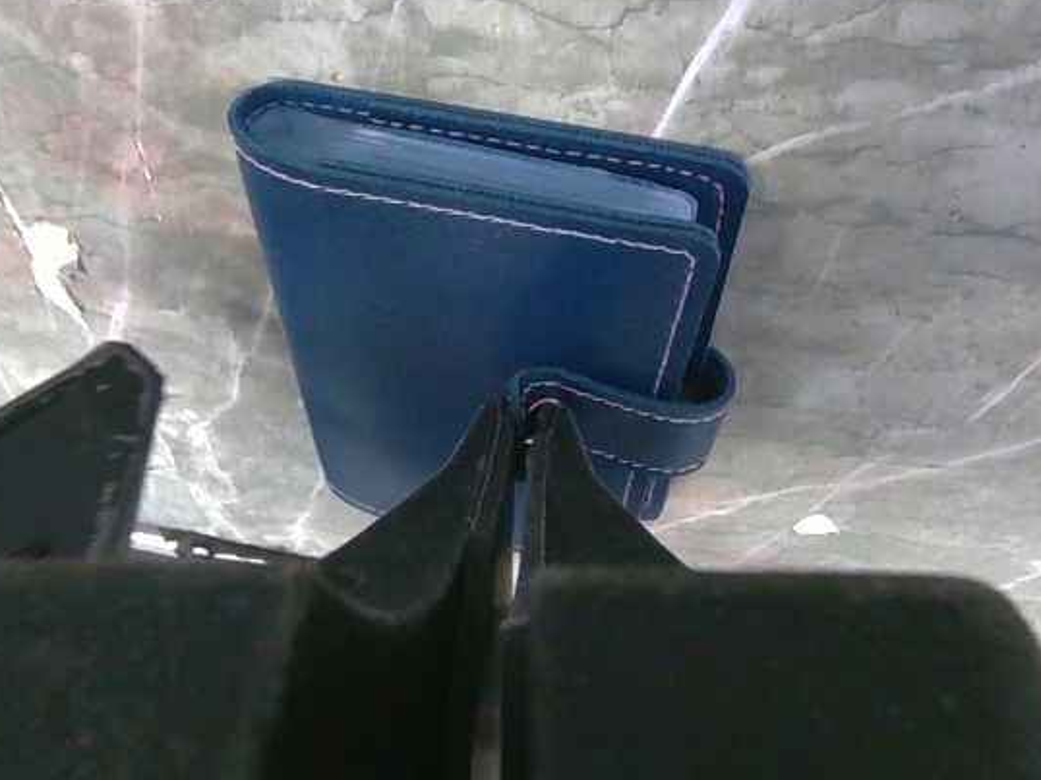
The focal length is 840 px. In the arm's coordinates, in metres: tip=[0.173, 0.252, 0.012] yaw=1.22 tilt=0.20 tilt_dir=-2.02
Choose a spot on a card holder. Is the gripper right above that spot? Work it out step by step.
Card holder: at (475, 291)
Going straight down, the gripper lands at: (550, 337)
Error right in the picture ≈ -0.009 m
Error up in the picture ≈ 0.027 m
Picture right, in the arm's axes = (cos(yaw), sin(yaw)) = (cos(1.22), sin(1.22)) = (0.344, 0.939)
Picture up, in the arm's axes = (-sin(yaw), cos(yaw)) = (-0.939, 0.344)
Move = error right × picture right + error up × picture up = -0.009 × (0.344, 0.939) + 0.027 × (-0.939, 0.344) = (-0.028, 0.001) m
Goal = tip + move = (0.173, 0.252) + (-0.028, 0.001) = (0.145, 0.253) m
Distance to move = √((-0.028)² + 0.001²) = 0.028 m
Lined up (within 0.02 m)? 0.028 ≥ 0.02, so no
